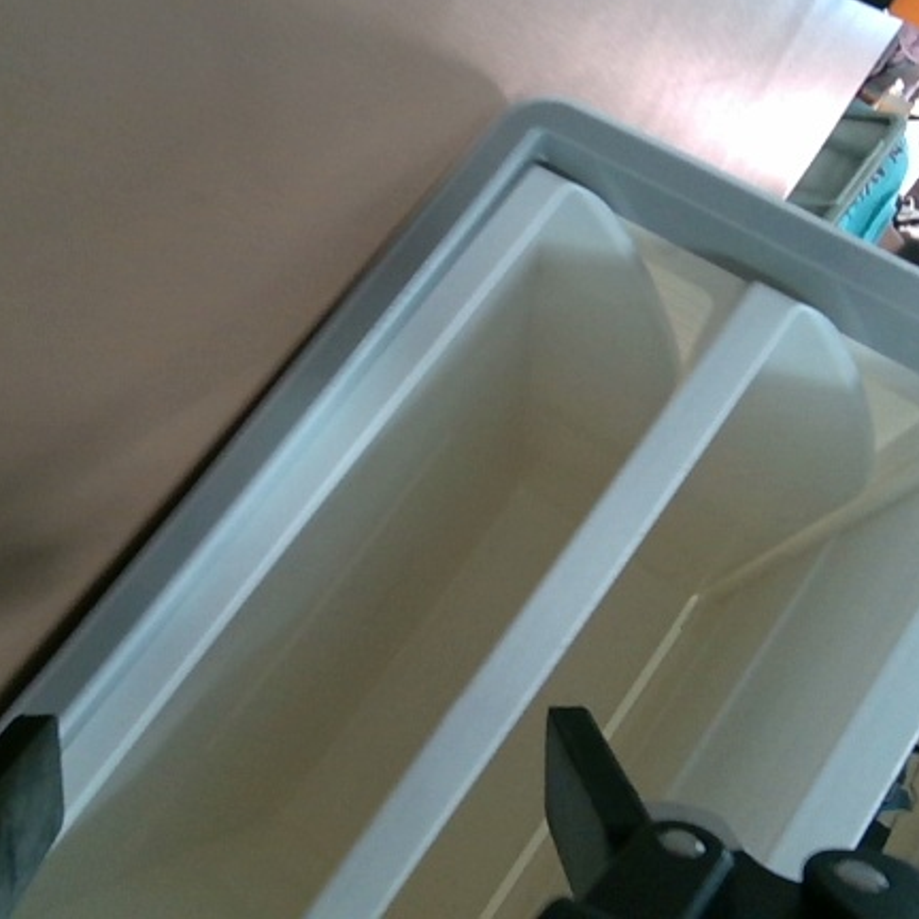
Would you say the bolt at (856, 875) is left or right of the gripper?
Right.
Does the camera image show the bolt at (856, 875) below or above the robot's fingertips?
Below.
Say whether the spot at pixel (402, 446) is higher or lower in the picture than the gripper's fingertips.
Higher.
